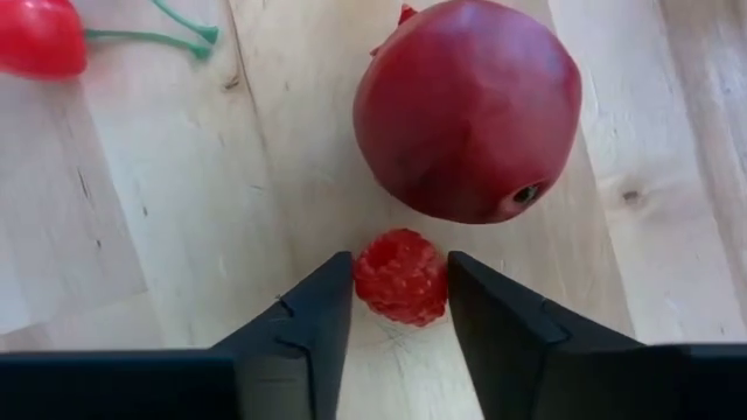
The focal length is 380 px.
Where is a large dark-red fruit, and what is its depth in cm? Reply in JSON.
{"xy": [468, 106], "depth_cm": 6.5}
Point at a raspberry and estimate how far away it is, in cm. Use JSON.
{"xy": [400, 264], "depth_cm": 9.6}
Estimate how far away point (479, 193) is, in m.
0.068
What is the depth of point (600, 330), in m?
0.064
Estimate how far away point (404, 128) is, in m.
0.070
